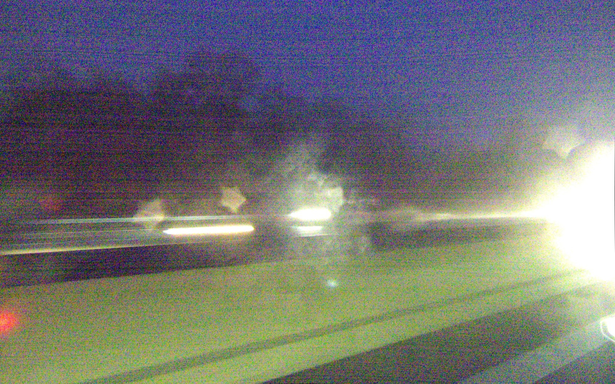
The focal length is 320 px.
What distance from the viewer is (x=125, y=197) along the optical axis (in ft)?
97.7

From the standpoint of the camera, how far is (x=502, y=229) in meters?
8.59

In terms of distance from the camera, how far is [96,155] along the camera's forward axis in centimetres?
3317

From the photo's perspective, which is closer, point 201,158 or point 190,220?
point 190,220

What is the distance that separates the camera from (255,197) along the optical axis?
118 feet

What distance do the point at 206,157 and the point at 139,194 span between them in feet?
30.5

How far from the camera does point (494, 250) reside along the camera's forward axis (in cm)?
447

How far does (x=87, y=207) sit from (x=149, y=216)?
5844mm

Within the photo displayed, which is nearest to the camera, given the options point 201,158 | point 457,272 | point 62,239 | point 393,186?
point 457,272

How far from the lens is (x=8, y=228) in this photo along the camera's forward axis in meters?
21.7

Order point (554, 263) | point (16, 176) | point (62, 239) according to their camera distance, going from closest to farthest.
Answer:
point (554, 263) < point (62, 239) < point (16, 176)

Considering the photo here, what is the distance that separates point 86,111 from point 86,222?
15.1 metres

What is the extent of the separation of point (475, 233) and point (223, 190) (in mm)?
30520

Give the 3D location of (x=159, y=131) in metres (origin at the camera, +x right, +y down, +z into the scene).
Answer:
(-17.52, -7.07, 36.63)

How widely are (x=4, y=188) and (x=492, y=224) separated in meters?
35.0

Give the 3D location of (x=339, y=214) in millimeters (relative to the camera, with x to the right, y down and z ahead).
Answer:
(1314, 888, 14276)

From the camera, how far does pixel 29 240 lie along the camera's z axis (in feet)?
44.3

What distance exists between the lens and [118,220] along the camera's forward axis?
25.0m

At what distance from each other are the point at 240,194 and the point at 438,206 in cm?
3104

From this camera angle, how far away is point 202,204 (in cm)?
3199

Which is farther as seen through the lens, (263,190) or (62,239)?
(263,190)

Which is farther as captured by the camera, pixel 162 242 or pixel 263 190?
pixel 263 190

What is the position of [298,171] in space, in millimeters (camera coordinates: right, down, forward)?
(-1903, -3565, 50476)
